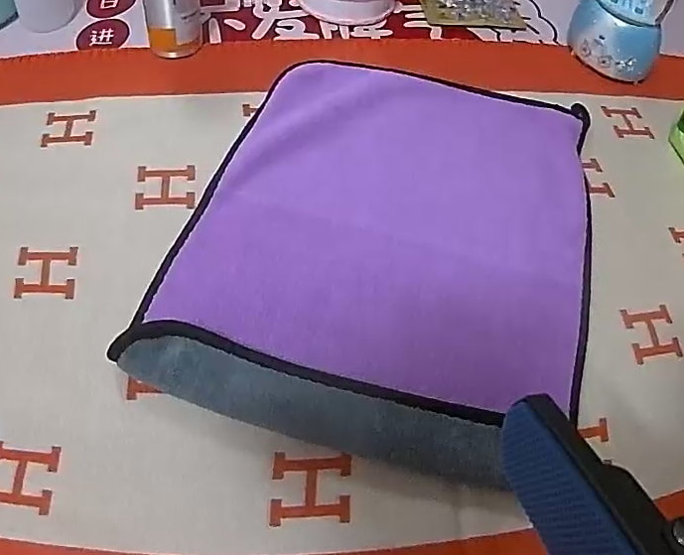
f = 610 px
What's the z-distance of the spot at pixel (x=399, y=202) from the camera? Answer in a sentence.
In camera coordinates, the spot at pixel (x=399, y=202) has a depth of 45.7 centimeters.
I'm trying to figure out how much farther back the spot at pixel (x=97, y=186) is than the spot at pixel (x=172, y=505). Any idea? Answer in a sentence.
Seen from the camera, the spot at pixel (x=97, y=186) lies further off than the spot at pixel (x=172, y=505) by about 11.8 centimeters.
the spot at pixel (x=147, y=480) or the spot at pixel (x=458, y=353) nearer to camera
Answer in a sentence.
Comparing how far the spot at pixel (x=147, y=480) and the spot at pixel (x=458, y=353) are from the camera, the nearer is the spot at pixel (x=147, y=480).
22 centimeters: is the spot at pixel (x=164, y=204) farther than that from the camera? (Y/N)
Y
Now find how far the spot at pixel (x=458, y=353) is from the spot at pixel (x=97, y=186). Answer in a sentence.
Taking depth into account, the spot at pixel (x=97, y=186) and the spot at pixel (x=458, y=353) are 29.6 centimeters apart.
Say the depth of the spot at pixel (x=522, y=335). Answer in a sentence.
In camera coordinates, the spot at pixel (x=522, y=335) has a depth of 40.8 centimeters.
Estimate the distance that separates the spot at pixel (x=522, y=335) and the spot at pixel (x=164, y=204). Answer in a sentence.
The spot at pixel (x=522, y=335) and the spot at pixel (x=164, y=204) sit about 27.6 centimeters from each other.
